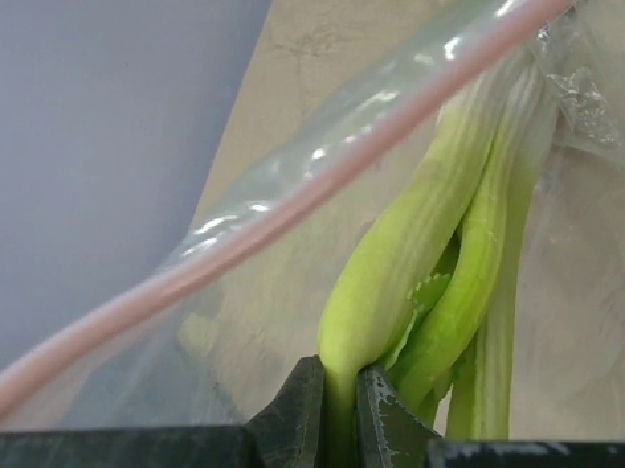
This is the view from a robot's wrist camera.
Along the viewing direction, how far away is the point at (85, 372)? About 610 millimeters.
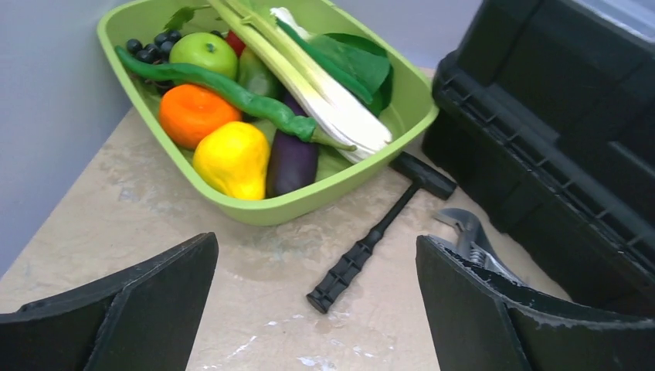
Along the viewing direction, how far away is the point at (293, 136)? About 342 millimeters.
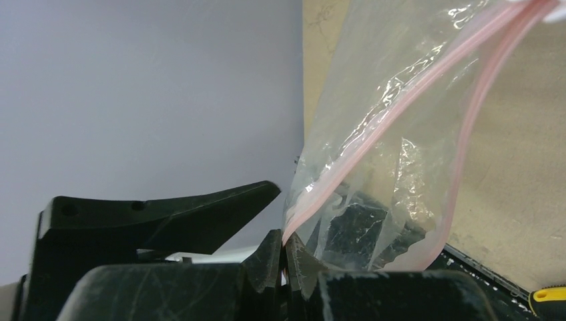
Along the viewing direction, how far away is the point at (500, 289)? About 290 millimeters.
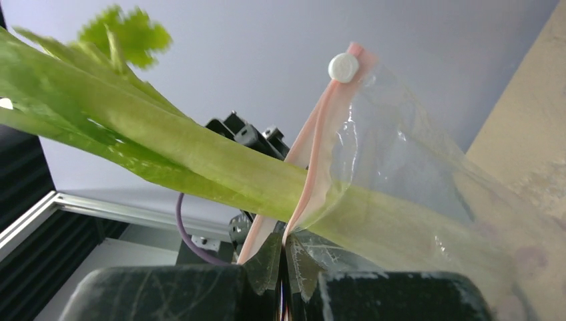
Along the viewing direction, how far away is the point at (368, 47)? About 506 millimeters.
